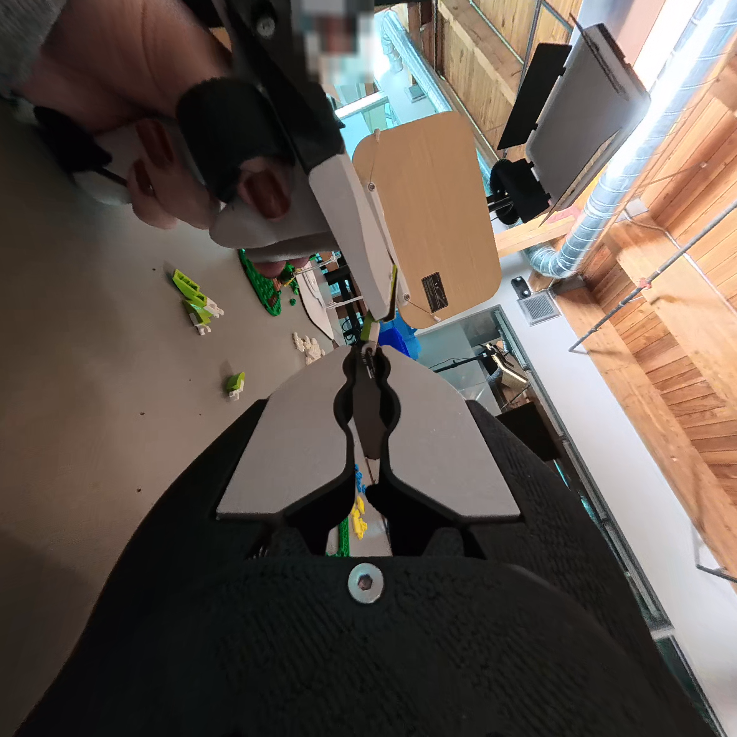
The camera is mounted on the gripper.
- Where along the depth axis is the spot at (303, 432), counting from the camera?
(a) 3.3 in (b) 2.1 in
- (a)
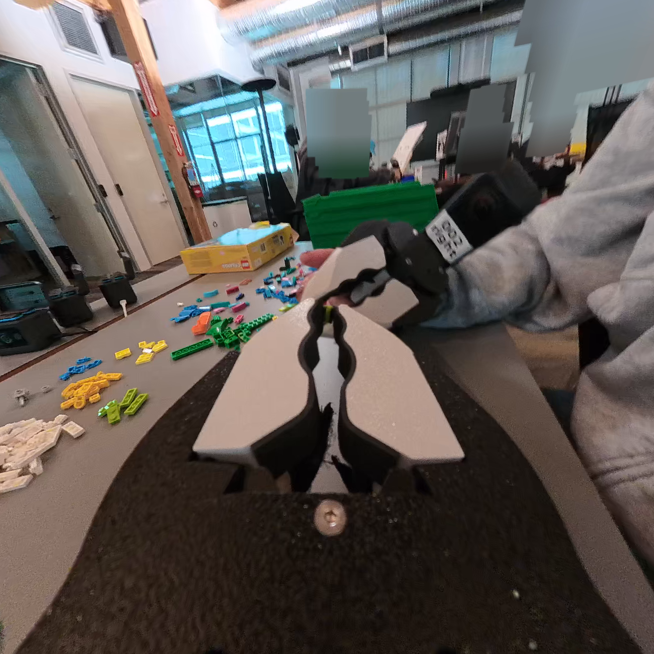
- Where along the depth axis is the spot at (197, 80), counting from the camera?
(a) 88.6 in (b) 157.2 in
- (b)
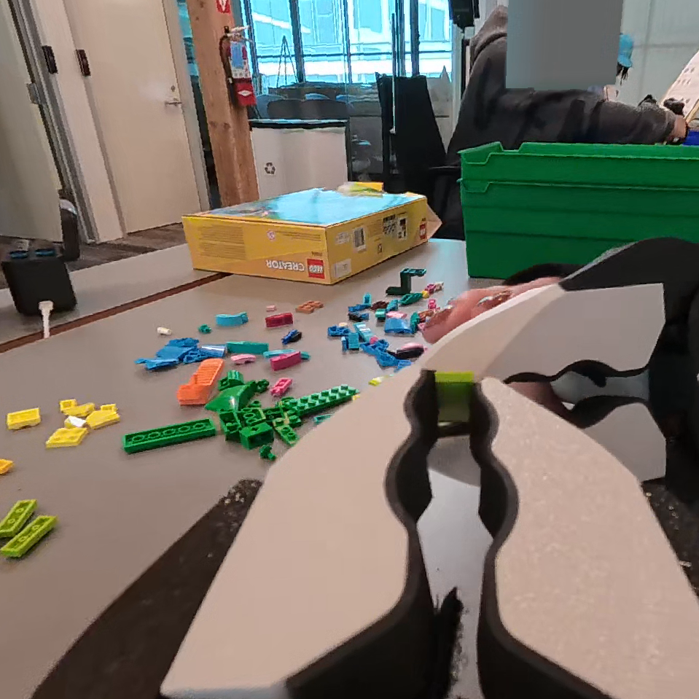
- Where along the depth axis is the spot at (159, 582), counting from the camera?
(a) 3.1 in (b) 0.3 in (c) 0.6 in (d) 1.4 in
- (a)
